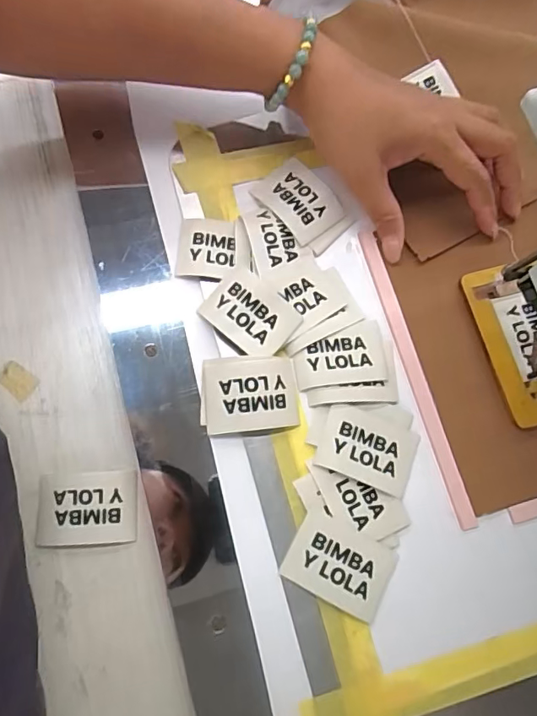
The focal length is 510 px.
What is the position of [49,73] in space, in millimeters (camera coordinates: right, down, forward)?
(-137, -178, 316)

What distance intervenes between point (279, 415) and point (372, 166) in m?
0.167

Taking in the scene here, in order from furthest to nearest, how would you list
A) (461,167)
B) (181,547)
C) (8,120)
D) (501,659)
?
(181,547) > (8,120) > (461,167) > (501,659)

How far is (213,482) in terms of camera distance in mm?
607

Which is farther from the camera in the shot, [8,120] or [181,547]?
[181,547]

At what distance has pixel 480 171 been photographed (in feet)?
1.030

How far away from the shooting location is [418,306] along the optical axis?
0.334m

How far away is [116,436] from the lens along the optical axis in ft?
1.045

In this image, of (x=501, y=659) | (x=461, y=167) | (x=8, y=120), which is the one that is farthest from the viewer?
(x=8, y=120)

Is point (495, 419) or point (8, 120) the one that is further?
point (8, 120)

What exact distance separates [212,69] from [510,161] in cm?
19.8

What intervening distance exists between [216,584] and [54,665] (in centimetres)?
27.4

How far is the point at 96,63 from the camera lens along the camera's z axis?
1.014ft

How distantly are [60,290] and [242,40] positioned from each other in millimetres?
191

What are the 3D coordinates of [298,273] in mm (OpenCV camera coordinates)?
(19, -54, 325)

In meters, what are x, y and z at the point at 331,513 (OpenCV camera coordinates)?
(0.036, 0.089, 0.289)

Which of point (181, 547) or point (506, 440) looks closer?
point (506, 440)

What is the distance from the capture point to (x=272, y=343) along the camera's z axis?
309 mm

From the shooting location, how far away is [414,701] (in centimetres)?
27.1

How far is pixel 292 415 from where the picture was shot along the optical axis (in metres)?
0.303

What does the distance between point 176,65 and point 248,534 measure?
28.9 centimetres

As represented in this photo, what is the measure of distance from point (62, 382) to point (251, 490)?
0.451 ft

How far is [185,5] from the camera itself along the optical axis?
278 mm
